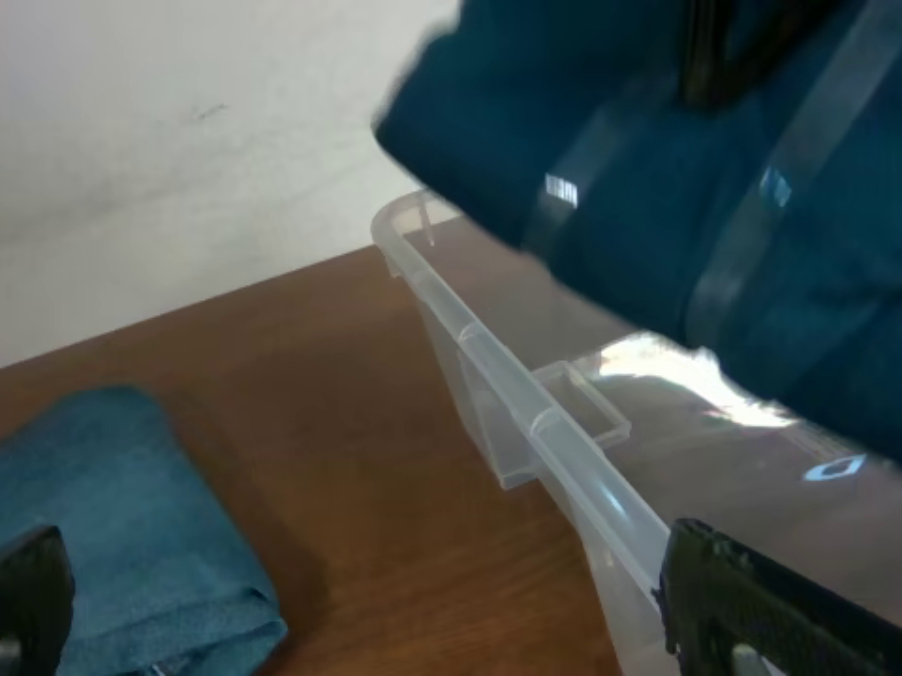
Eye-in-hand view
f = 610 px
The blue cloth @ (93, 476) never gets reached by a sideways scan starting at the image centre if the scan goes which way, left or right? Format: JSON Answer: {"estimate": "right"}
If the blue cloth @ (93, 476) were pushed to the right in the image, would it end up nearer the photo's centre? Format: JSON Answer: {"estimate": "yes"}
